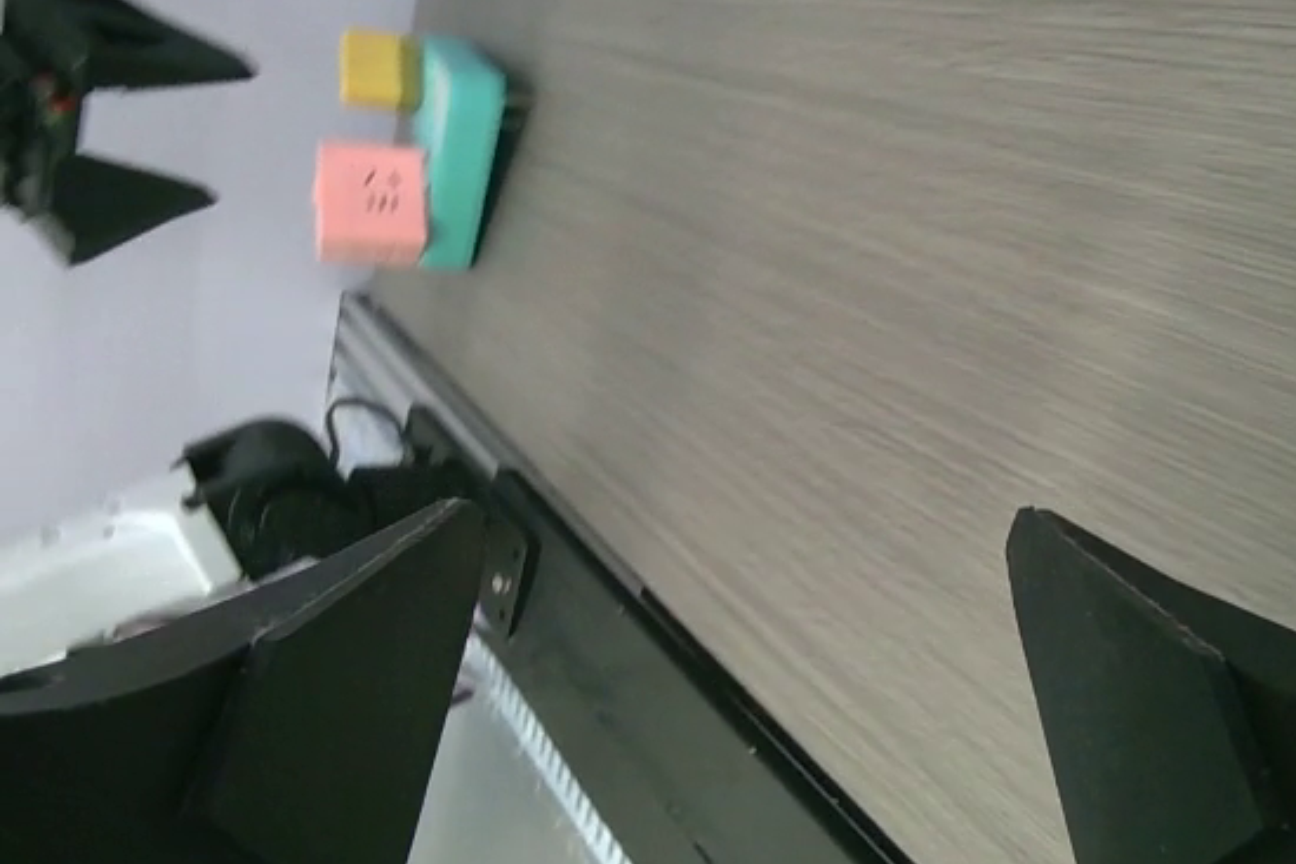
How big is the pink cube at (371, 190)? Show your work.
True size ≈ 6.9 cm
Edges: (367, 262), (375, 145)
Size in pixels = √((375 − 367)² + (262 − 145)²) = 117 px
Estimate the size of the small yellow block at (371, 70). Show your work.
True size ≈ 4.6 cm
Edges: (340, 70), (420, 70)
Size in pixels = 420 − 340 = 80 px
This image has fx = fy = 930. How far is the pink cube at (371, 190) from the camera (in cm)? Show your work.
Depth = focal length × true size / size in pixels = 930 × 6.9 / 117 = 54.8 cm
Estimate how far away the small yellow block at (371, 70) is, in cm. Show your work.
Depth = focal length × true size / size in pixels = 930 × 4.6 / 80 = 53.5 cm
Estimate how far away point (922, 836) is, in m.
0.31
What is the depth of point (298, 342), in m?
0.78
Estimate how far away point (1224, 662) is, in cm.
8.2
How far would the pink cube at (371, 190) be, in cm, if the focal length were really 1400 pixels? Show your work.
Depth = focal length × true size / size in pixels = 1400 × 6.9 / 117 = 82.6 cm
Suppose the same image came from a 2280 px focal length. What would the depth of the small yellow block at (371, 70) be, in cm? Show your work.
Depth = focal length × true size / size in pixels = 2280 × 4.6 / 80 = 131.1 cm
